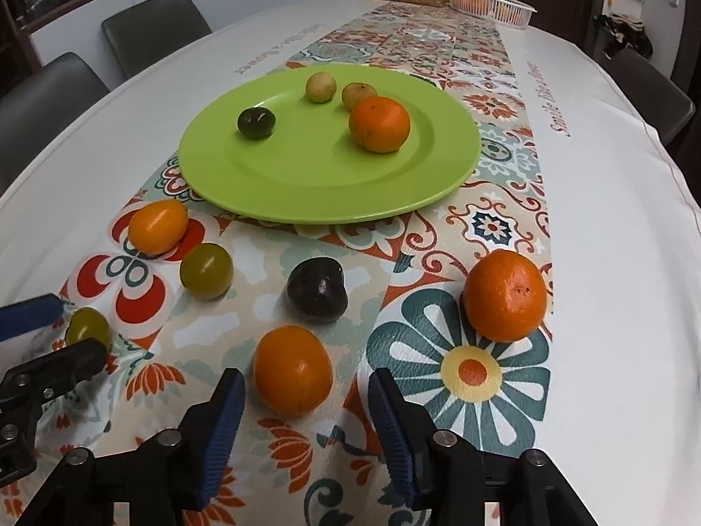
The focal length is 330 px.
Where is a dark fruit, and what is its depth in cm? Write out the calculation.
Location: (317, 296)
Edges: (310, 259), (321, 322)
Size in the image = √((321 − 310)² + (322 − 259)²) = 64 px
Physical size ≈ 2.8 cm
Depth = focal length × physical size / size in the image = 330 × 2.8 / 64 = 14.4 cm
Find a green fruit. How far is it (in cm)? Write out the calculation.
Location: (206, 273)
Edges: (188, 291), (227, 252)
Size in the image = √((227 − 188)² + (291 − 252)²) = 55 px
Physical size ≈ 2.6 cm
Depth = focal length × physical size / size in the image = 330 × 2.6 / 55 = 15.6 cm
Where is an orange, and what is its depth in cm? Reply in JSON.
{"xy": [506, 299], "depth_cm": 11.3}
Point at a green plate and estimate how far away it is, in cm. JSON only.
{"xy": [308, 172], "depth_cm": 19.9}
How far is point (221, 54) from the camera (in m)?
0.40
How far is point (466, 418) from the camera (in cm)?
11.7
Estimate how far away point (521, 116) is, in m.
0.24
